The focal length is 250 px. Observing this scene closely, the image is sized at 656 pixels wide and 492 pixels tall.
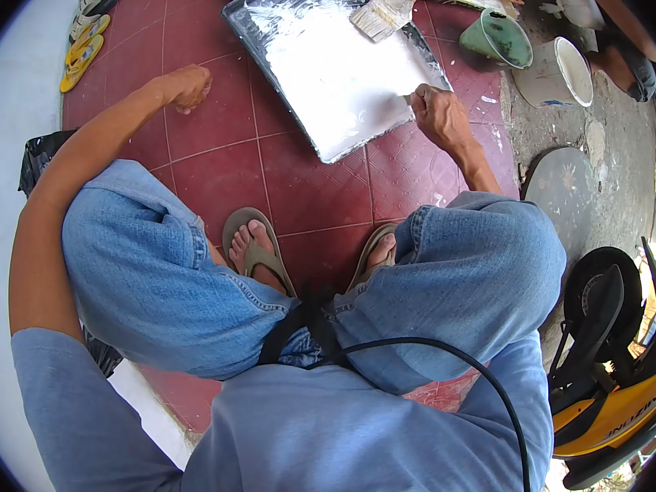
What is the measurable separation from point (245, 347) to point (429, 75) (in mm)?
526

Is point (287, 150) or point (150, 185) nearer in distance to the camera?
point (150, 185)

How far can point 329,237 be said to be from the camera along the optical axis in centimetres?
51.3

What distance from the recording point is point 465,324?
0.517 ft

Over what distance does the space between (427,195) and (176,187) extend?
52.3 centimetres

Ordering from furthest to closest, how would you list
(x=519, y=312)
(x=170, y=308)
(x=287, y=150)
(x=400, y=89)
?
1. (x=287, y=150)
2. (x=400, y=89)
3. (x=170, y=308)
4. (x=519, y=312)

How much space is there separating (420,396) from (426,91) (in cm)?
85.0

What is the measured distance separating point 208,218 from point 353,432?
468mm

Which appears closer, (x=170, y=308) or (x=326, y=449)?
(x=326, y=449)

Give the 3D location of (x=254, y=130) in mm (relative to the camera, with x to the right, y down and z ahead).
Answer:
(-139, -219, 429)

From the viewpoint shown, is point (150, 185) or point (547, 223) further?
point (150, 185)

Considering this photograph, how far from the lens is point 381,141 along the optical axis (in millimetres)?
449

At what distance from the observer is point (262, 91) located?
1.333ft

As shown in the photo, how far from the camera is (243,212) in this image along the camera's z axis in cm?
46.0

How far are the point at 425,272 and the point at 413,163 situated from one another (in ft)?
1.163

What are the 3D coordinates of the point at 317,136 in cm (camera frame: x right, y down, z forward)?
(-1.7, -18.1, 38.9)

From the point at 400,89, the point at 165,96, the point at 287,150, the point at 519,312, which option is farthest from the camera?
the point at 287,150

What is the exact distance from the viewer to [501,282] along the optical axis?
134mm

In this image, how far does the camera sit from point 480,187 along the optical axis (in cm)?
27.6

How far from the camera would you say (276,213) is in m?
0.487

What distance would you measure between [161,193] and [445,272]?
9.95 inches

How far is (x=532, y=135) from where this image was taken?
0.468 metres

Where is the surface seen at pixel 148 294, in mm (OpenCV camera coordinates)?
(-136, 37, 153)
